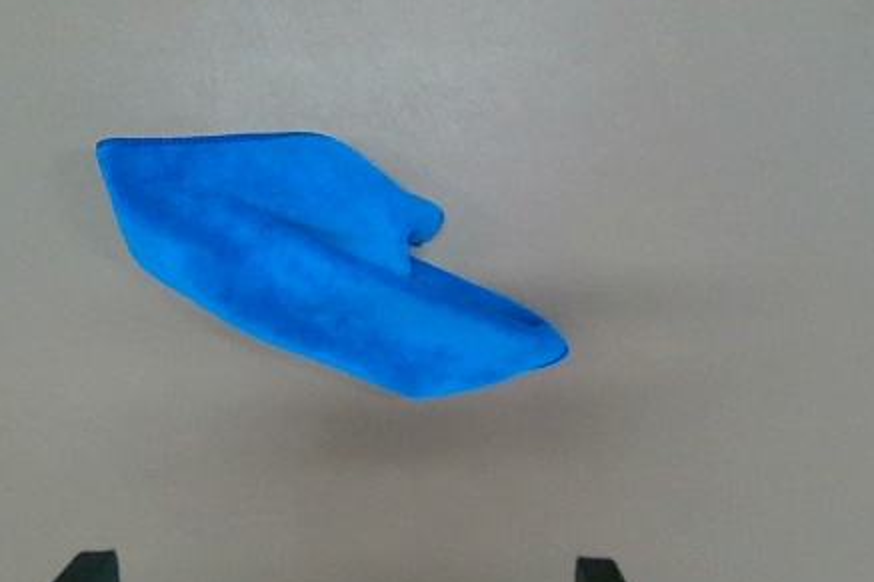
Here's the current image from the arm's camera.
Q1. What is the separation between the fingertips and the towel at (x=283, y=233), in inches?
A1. 14.9 in

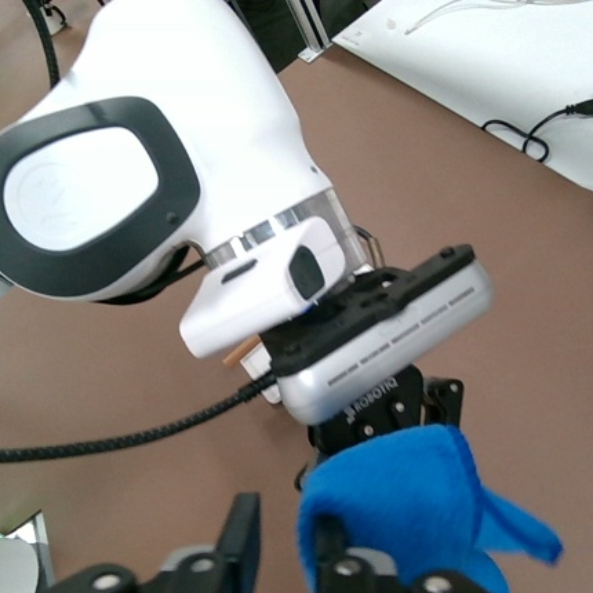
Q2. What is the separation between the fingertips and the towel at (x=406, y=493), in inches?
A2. 1.5 in

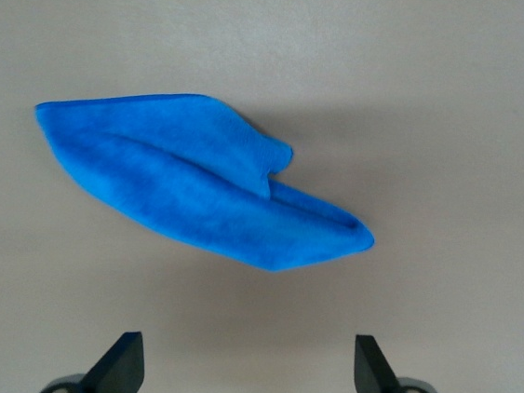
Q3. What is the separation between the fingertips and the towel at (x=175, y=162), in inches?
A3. 9.0 in

